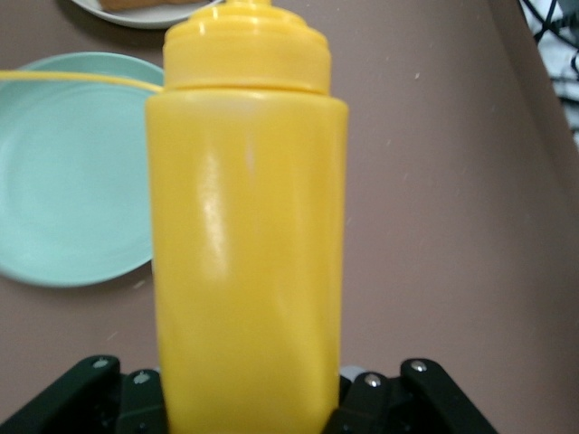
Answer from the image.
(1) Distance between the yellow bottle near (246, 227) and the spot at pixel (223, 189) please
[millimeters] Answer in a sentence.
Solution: It's about 9 millimetres.
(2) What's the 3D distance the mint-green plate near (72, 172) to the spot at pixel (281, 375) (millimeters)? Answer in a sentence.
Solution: I get 289 millimetres.
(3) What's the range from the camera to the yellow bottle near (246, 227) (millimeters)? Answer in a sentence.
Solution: I'd estimate 73 millimetres.
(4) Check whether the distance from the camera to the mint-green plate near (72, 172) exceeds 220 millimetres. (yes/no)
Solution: Yes.
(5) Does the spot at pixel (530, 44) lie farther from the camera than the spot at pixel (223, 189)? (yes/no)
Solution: Yes.
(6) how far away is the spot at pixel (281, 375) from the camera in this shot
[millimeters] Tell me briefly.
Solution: Around 81 millimetres.
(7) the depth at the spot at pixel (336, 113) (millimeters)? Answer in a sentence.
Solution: It's roughly 81 millimetres from the lens.
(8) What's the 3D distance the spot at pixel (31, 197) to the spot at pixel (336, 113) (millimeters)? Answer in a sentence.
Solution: They're about 301 millimetres apart.
